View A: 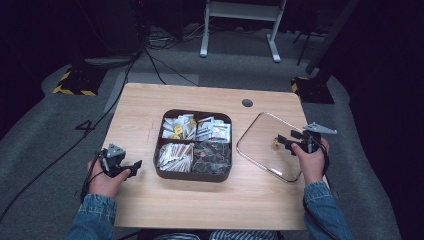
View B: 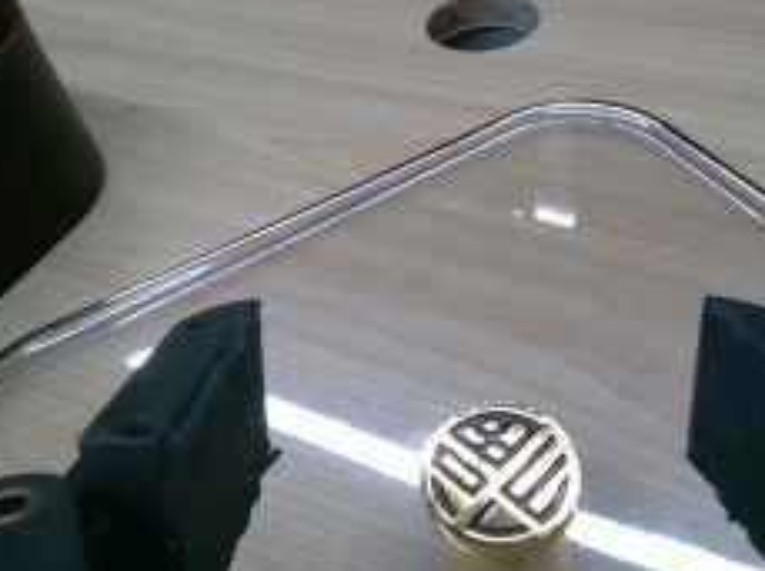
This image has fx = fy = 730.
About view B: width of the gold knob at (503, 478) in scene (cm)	3
